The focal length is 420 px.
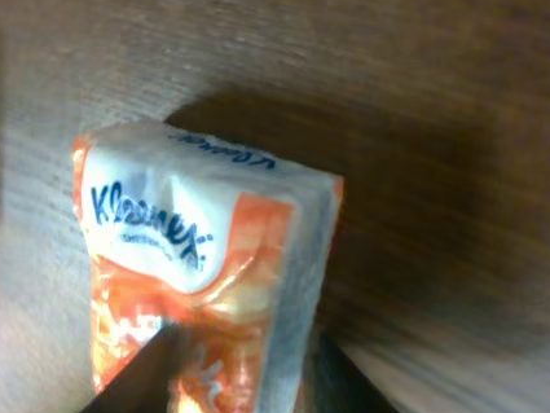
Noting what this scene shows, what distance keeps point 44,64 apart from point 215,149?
0.070m

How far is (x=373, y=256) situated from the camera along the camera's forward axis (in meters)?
0.088

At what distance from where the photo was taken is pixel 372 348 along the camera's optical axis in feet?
0.314

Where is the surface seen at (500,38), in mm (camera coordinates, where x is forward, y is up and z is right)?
(66, 26, 34)

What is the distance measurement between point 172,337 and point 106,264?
0.020 metres

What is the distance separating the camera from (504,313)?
80 millimetres

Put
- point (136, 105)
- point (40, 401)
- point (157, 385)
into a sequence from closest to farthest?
point (157, 385), point (136, 105), point (40, 401)

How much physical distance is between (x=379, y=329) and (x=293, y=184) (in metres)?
0.040

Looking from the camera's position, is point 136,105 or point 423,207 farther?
point 136,105

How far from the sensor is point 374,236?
0.283 ft

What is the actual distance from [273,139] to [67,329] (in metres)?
0.124

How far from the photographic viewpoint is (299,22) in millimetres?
79

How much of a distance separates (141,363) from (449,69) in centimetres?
7.2

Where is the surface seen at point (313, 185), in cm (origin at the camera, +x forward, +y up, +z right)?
(7.7, 0.4, 0.7)

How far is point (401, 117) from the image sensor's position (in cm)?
7.6

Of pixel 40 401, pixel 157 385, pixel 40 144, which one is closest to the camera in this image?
pixel 157 385

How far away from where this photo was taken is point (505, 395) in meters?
0.085

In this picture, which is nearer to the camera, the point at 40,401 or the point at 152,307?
the point at 152,307

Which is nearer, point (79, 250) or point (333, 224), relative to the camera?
point (333, 224)

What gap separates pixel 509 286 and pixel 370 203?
0.091 feet

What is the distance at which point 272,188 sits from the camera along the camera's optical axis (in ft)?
0.233

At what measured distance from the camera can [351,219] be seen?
0.287ft

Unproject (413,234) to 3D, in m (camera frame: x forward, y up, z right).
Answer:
(0.083, -0.005, 0.026)
